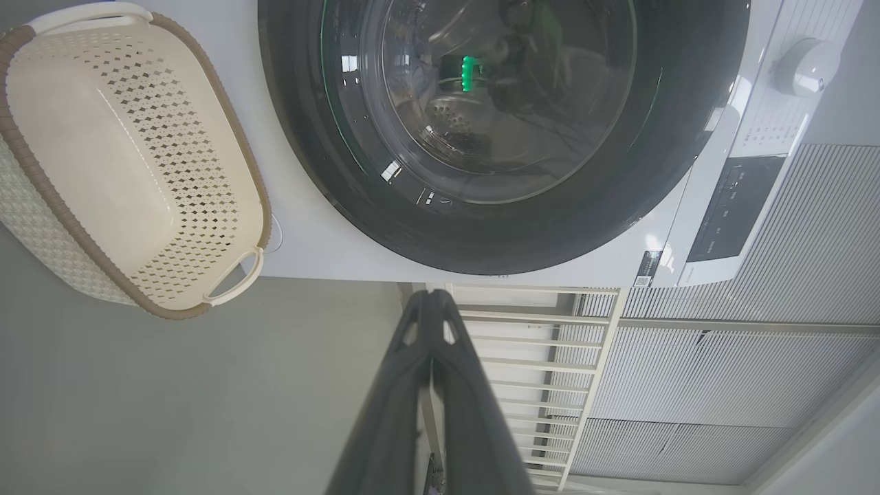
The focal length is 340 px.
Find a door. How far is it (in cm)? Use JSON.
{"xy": [330, 171], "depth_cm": 38.4}
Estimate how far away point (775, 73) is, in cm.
30.8
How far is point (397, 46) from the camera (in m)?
0.372
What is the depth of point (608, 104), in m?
0.348
